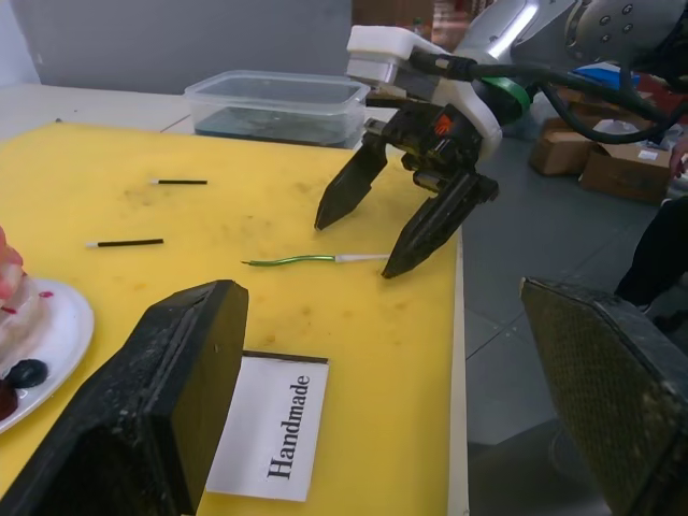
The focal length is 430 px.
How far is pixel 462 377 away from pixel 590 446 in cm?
14.9

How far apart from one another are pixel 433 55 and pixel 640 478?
0.699ft

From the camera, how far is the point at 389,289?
0.26 metres

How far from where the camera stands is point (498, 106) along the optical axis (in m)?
0.26

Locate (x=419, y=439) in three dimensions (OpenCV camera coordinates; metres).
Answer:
(0.031, 0.075, 0.179)

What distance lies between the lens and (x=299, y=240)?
303 millimetres

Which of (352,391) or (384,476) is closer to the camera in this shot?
(384,476)

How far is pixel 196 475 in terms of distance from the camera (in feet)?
0.22

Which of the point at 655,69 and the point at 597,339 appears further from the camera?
the point at 655,69

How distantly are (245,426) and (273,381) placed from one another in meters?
0.02

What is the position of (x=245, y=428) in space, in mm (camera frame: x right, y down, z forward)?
(-41, 68, 173)

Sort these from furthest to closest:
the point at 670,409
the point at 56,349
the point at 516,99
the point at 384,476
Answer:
the point at 516,99
the point at 56,349
the point at 384,476
the point at 670,409

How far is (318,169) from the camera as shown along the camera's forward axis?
40.6cm

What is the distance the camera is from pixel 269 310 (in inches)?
9.57

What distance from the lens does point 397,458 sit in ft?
0.57

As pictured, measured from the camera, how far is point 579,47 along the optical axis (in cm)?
25.9

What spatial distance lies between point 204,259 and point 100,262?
6.8 centimetres

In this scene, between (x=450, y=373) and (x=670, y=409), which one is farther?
(x=450, y=373)

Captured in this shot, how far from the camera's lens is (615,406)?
6.8cm

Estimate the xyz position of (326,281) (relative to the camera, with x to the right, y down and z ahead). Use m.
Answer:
(-0.012, 0.013, 0.265)

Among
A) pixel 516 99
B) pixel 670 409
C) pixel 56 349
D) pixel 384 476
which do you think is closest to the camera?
pixel 670 409

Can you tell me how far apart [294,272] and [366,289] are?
48mm

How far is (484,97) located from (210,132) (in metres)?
0.35
